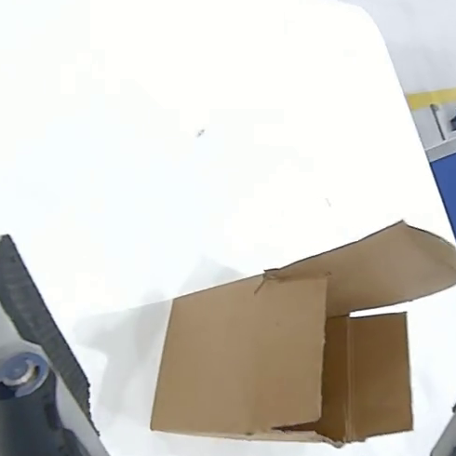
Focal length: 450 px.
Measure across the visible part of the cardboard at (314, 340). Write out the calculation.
Physical size ~ 10.7 cm
Endpoints: (289, 265), (349, 442)
Size in pixels = sqrt((349 - 289)**2 + (442 - 265)**2) = 187 px
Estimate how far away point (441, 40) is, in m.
3.376
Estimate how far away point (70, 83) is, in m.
0.262
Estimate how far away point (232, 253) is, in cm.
33.0
